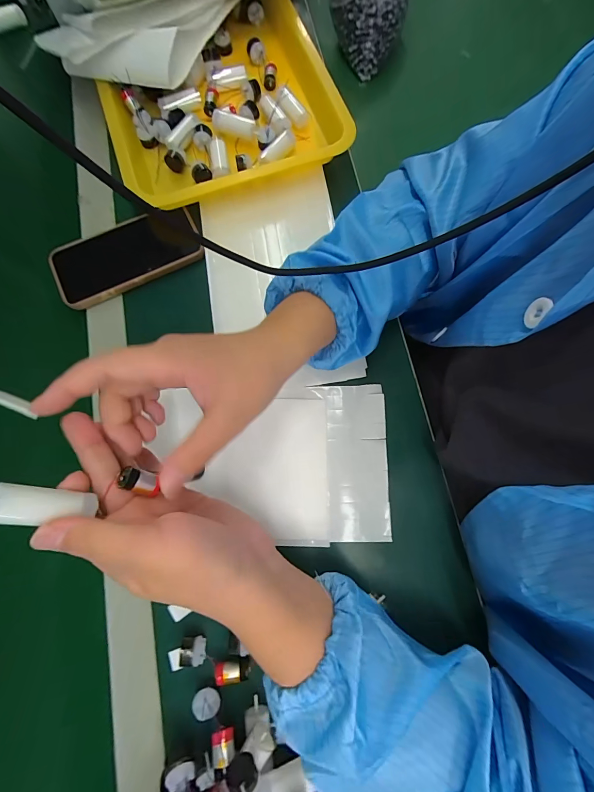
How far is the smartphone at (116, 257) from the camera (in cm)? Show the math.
Edges: (65, 305), (202, 248)
Physical span across the line of sight ≈ 16.8 cm
Span in the image = √((202 − 65)² + (305 − 248)²) = 148 px
Focal length ≈ 330 px
Distance = focal length × physical span ÷ span in the image = 330 × 16.8 ÷ 148 = 37.5 cm
